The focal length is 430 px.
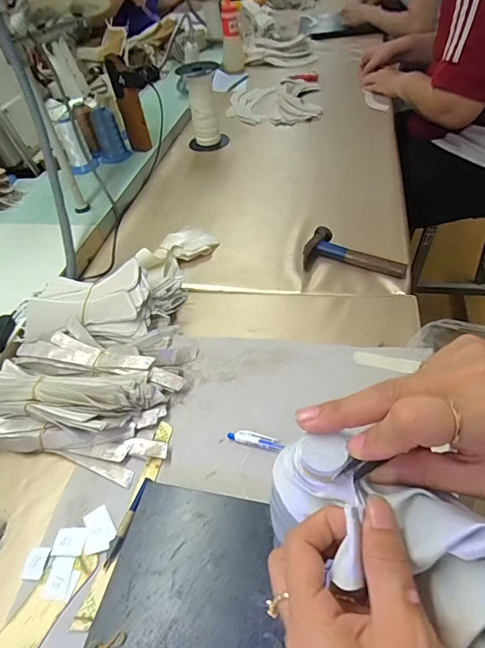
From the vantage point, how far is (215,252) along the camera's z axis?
0.737 metres

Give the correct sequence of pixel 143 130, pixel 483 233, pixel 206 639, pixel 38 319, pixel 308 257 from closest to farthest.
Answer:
pixel 206 639 < pixel 38 319 < pixel 308 257 < pixel 143 130 < pixel 483 233

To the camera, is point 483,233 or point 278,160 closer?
point 278,160

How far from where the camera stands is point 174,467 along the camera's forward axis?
1.541 ft

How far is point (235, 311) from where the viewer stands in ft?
2.080

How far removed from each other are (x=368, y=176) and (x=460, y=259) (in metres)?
1.060

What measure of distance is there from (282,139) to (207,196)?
0.296 metres

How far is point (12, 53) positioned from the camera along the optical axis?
0.623 meters

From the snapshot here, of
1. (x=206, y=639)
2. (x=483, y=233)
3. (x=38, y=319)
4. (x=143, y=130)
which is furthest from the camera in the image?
(x=483, y=233)

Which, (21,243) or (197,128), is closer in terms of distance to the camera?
(21,243)

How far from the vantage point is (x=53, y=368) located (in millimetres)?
553

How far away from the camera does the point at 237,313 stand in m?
0.631

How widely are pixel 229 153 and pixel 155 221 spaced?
284mm

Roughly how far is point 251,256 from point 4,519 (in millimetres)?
498

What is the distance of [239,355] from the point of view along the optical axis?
22.15 inches

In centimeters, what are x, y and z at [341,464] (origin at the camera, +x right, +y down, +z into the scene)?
(5.1, 7.1, 21.8)

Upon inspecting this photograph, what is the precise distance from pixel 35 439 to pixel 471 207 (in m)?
1.080

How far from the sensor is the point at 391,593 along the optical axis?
0.180 meters

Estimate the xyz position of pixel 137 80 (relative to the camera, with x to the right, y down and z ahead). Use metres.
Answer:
(-0.209, -0.483, 0.852)

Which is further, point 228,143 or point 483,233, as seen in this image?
point 483,233

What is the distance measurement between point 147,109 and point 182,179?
42.0cm

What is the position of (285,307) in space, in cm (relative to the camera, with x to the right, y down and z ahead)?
(6.3, -2.5, 62.9)

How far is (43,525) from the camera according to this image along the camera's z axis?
1.451ft
